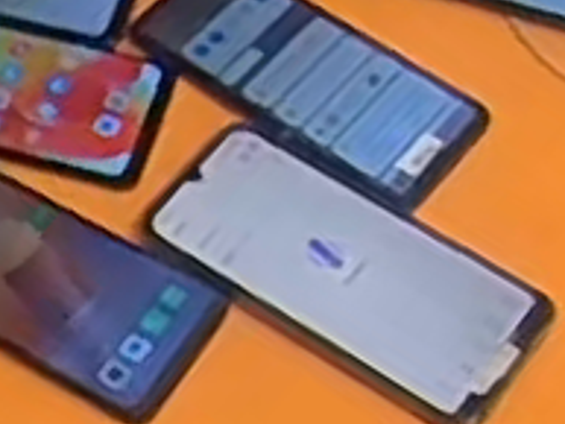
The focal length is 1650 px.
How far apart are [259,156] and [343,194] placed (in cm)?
4.3

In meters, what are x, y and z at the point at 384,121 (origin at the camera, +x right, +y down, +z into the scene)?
(0.047, -0.042, 0.775)

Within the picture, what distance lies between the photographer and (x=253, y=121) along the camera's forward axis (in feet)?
2.530

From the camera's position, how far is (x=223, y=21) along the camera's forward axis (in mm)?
802

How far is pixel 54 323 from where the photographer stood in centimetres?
70.2

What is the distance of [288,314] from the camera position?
71.0 centimetres

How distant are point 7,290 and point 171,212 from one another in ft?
0.272

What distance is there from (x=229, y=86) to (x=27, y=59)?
9.7 cm

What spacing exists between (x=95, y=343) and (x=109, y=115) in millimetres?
118

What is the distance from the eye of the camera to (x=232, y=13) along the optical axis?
2.643 feet

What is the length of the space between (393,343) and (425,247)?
49mm

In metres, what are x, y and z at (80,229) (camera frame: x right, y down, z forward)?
(-0.090, 0.008, 0.732)

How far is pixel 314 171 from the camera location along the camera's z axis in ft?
2.479

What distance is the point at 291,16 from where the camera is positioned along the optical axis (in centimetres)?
80.5

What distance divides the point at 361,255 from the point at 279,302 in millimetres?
44

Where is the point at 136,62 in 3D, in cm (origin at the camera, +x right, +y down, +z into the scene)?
(-6.8, -7.0, 76.8)

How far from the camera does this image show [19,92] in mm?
758

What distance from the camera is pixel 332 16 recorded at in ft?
2.679
